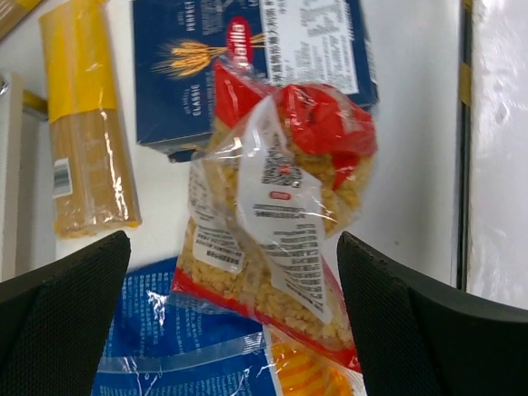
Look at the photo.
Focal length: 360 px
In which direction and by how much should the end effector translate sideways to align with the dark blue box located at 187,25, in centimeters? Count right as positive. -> -4.6
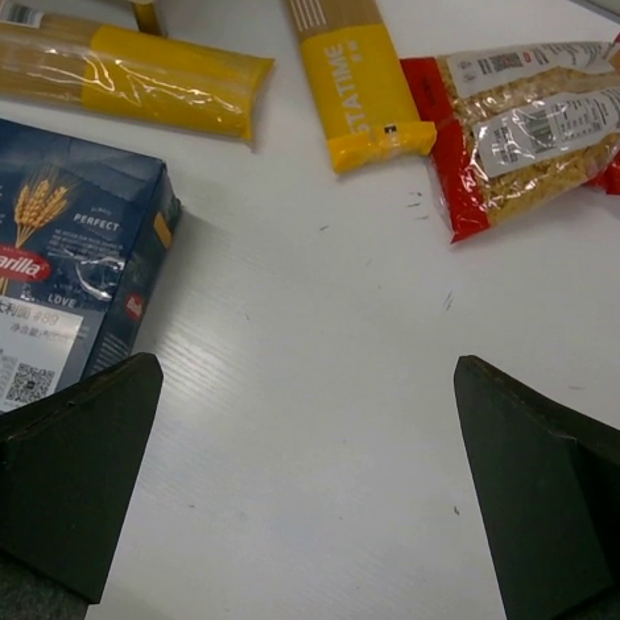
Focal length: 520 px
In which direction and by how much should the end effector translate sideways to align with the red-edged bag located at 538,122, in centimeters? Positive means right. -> 17.0
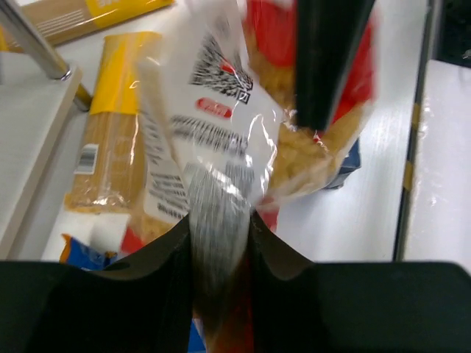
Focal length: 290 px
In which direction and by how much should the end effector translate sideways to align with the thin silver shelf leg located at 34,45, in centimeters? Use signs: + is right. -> -20.4
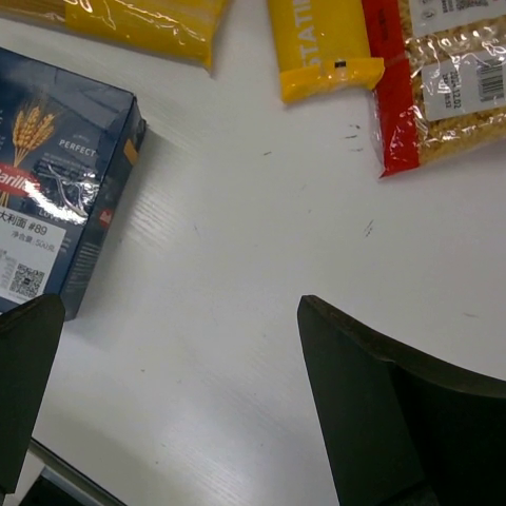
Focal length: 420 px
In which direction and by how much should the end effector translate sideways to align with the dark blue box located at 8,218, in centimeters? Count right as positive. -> -13.9
